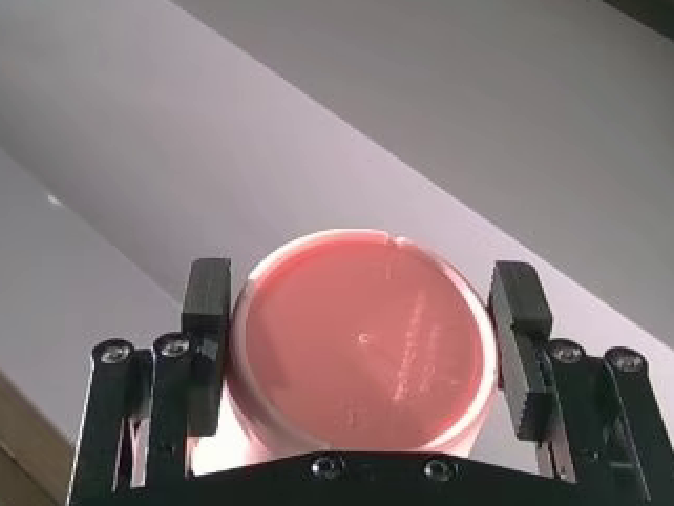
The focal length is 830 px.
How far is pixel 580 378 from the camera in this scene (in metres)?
0.153

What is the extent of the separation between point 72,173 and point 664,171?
76.6cm

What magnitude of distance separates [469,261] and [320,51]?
23.3cm

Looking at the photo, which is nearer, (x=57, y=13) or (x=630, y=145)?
(x=630, y=145)

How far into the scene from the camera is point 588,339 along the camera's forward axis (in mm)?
676

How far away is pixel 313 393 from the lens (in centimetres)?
15.2

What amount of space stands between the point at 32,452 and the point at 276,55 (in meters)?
0.640

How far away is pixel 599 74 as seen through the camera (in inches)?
31.89

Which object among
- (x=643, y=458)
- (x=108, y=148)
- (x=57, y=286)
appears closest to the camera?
(x=643, y=458)

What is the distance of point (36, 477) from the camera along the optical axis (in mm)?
1073

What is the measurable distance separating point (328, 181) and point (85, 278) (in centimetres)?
51.8

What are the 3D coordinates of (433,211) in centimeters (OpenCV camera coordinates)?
(8.1, -3.6, 70.2)

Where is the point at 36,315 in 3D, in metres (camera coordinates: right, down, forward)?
(-0.403, 0.084, 1.102)

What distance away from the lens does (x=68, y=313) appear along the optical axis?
1.112 meters

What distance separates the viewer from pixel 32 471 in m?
1.074

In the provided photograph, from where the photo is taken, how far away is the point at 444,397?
0.154 m

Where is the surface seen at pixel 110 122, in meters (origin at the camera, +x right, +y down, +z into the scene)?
(-0.271, -0.156, 0.971)

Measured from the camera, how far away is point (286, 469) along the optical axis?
0.116m

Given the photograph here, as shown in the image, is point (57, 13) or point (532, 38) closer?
point (532, 38)

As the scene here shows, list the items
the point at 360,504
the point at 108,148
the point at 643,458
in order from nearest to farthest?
1. the point at 360,504
2. the point at 643,458
3. the point at 108,148

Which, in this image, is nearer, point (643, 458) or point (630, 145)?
point (643, 458)

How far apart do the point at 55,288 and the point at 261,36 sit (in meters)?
0.554
